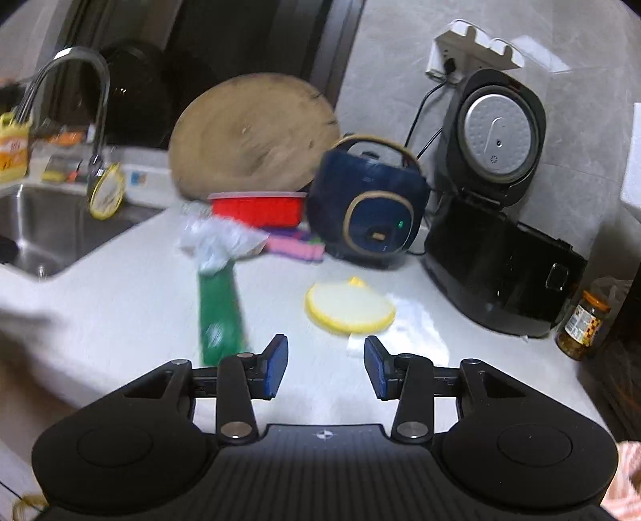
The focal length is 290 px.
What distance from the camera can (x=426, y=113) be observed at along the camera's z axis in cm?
61.4

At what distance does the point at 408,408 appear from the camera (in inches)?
2.55

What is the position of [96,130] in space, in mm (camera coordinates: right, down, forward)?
(-543, -334, 492)

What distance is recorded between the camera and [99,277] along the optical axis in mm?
292

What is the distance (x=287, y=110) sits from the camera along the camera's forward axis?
58.1cm

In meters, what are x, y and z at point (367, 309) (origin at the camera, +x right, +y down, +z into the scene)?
(0.051, 0.046, 0.346)

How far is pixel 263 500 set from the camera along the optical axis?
1.39 inches

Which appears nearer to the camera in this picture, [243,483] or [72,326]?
[243,483]

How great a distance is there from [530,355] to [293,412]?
0.380 metres

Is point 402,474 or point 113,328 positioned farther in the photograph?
point 113,328

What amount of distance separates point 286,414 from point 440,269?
0.390m

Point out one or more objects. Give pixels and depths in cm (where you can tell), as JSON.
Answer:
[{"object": "round wooden board", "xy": [252, 136], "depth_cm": 59.0}, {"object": "open black rice cooker", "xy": [497, 249], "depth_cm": 37.9}, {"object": "jar", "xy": [583, 325]}, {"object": "long green wrapper", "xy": [219, 316], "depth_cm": 24.5}, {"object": "dark blue cooker", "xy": [369, 200], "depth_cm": 45.0}, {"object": "steel sink", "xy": [52, 228]}]

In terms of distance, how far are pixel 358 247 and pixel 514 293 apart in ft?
0.852

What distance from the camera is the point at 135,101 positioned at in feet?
1.884

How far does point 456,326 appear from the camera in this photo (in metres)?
0.405

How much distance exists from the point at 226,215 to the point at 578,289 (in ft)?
2.082

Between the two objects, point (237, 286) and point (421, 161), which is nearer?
point (237, 286)

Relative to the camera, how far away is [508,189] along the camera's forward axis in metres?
0.595
